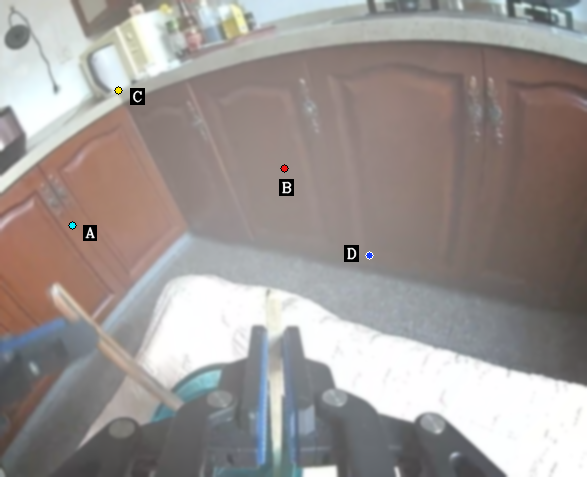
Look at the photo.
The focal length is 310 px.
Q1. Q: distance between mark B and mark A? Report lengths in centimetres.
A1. Just about 79.3 centimetres.

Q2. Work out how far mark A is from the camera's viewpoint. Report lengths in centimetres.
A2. 94.3 centimetres, roughly.

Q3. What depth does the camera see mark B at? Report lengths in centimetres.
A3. Its depth is about 93.1 centimetres.

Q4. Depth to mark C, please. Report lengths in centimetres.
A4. Roughly 106.6 centimetres.

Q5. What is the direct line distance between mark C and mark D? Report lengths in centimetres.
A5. Around 119.1 centimetres.

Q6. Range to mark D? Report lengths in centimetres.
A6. Depth: 100.5 centimetres.

